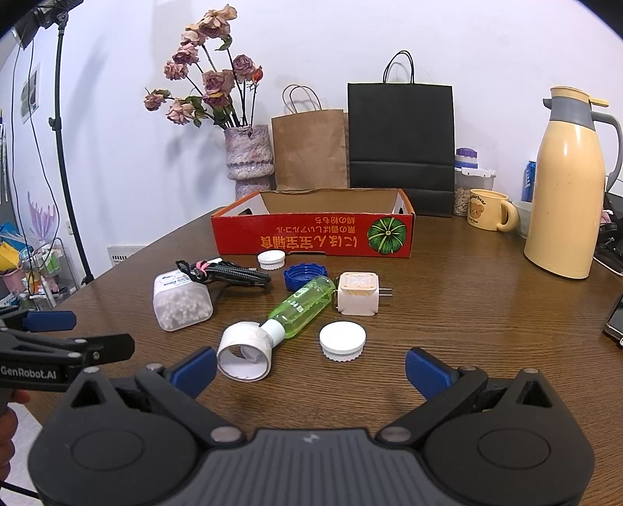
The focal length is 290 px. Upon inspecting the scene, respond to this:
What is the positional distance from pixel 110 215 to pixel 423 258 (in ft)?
4.272

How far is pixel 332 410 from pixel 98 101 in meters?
1.443

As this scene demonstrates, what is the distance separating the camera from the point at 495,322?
267 mm

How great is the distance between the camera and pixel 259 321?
0.304 metres

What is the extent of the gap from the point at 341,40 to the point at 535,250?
27.40 inches

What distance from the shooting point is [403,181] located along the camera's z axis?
62.4cm

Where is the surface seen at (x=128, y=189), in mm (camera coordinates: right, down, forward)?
(-765, -381, 980)

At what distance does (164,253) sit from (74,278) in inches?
56.62

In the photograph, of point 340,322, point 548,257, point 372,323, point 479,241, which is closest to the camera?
point 340,322

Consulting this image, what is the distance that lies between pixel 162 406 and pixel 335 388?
0.170m

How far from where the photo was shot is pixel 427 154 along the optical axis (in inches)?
22.77

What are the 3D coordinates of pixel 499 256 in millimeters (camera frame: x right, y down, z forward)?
(315, -42, 417)

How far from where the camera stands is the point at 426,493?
0.038 metres

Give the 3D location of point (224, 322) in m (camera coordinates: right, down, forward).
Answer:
(-0.096, 0.045, 0.305)

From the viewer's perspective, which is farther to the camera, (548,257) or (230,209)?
(230,209)

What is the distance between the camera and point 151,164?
0.902m

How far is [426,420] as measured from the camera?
6.0 centimetres

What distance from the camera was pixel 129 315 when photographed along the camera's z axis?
12.76 inches

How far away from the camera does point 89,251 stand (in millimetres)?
1234

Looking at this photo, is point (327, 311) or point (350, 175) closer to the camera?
point (327, 311)

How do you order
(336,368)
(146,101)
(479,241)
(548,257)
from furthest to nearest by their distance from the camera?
(146,101)
(479,241)
(548,257)
(336,368)

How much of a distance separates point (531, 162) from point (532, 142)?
0.066m

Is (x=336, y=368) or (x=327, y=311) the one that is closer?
(x=336, y=368)
